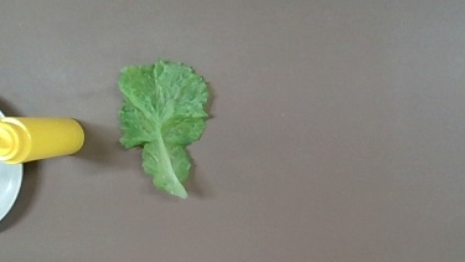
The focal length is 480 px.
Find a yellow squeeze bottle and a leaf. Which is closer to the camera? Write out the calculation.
Yellow squeeze bottle: pixel (15, 140), depth: about 47.5 cm
Leaf: pixel (161, 113), depth: about 58.4 cm
Depths: 47.5 < 58.4
Closer: yellow squeeze bottle
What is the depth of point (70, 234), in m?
0.641
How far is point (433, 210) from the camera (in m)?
0.583
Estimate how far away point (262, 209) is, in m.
0.607
